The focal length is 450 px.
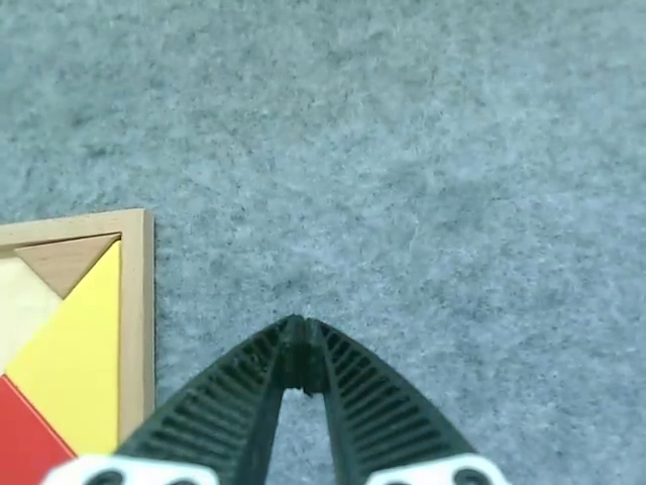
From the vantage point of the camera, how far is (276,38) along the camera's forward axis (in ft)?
0.69

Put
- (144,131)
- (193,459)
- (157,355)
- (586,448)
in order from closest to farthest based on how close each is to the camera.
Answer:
(193,459) → (586,448) → (157,355) → (144,131)

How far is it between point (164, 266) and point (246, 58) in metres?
0.10

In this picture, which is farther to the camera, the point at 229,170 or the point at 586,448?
the point at 229,170

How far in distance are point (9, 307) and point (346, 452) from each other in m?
0.18

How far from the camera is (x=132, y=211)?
7.46 inches

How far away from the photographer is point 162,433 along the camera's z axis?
82mm

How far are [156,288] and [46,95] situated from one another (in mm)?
115

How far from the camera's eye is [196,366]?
0.18 meters

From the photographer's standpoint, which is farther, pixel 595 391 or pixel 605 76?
pixel 605 76

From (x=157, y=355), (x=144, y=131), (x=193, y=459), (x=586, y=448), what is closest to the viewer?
(x=193, y=459)

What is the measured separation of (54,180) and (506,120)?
7.87 inches

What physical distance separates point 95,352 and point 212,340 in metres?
0.04

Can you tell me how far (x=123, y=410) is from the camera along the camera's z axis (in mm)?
171

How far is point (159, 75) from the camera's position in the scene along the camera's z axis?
8.41 inches

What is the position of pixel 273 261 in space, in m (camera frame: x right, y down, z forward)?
(-0.025, 0.007, 0.185)

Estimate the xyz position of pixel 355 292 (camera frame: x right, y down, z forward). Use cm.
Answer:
(0.8, 1.9, 17.8)

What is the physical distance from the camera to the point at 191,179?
19.9 centimetres

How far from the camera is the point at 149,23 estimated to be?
222mm

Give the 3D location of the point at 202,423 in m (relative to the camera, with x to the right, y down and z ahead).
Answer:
(-0.025, 0.034, 0.086)

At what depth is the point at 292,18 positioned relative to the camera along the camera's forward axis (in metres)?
0.21

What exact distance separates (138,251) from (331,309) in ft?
0.27

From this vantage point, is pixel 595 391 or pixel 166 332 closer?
pixel 595 391
